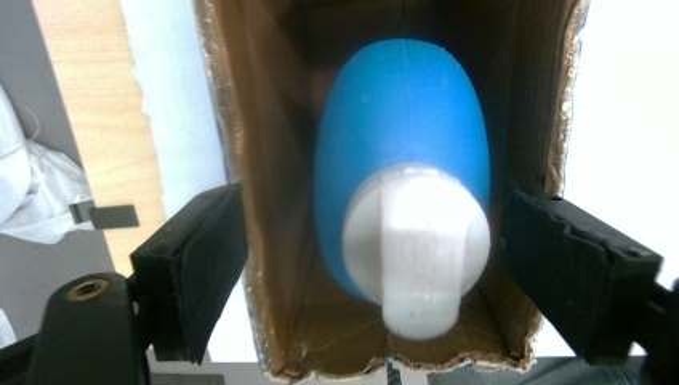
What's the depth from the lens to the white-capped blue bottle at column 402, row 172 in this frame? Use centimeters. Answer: Approx. 7.6cm
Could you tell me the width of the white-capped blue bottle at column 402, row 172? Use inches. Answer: Approx. 1.9in
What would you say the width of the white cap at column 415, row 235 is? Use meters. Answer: Approx. 0.031m
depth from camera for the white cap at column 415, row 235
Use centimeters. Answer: Approx. 6.8cm
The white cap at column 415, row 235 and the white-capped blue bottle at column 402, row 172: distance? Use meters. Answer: Approx. 0.015m
